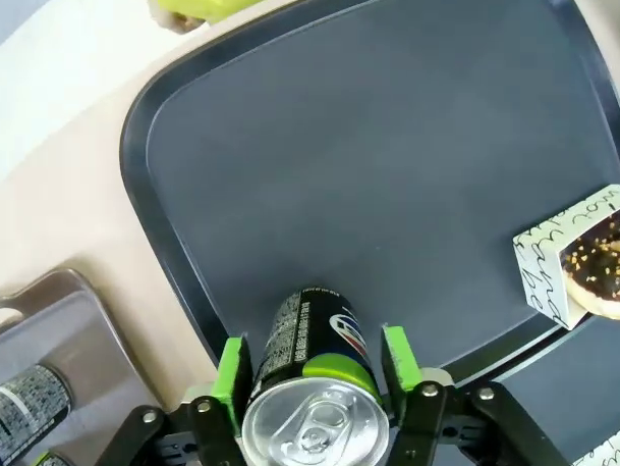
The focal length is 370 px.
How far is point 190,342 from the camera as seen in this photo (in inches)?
9.16

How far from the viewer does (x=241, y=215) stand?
0.218 metres

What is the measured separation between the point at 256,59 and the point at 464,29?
136 mm

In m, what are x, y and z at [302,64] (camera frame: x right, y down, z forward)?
(-0.005, -0.101, 0.206)

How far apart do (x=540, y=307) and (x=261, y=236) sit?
0.606 ft

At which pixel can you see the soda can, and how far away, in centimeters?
(312, 339), 12.9 centimeters

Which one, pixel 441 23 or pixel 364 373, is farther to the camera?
pixel 441 23

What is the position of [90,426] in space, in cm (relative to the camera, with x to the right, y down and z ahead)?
(-18.8, 16.1, 24.2)

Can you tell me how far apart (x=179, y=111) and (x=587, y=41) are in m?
0.300

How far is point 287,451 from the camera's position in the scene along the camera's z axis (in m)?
0.099

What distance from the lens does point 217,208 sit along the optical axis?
0.218 m

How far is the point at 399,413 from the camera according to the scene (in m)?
0.101

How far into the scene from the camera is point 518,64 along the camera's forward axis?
0.202 m

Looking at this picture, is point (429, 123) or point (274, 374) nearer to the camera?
point (274, 374)

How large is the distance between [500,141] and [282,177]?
0.141 m

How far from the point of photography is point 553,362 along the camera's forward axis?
0.230 metres

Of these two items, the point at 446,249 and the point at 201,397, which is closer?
the point at 201,397

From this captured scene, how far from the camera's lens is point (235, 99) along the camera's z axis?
0.210 m
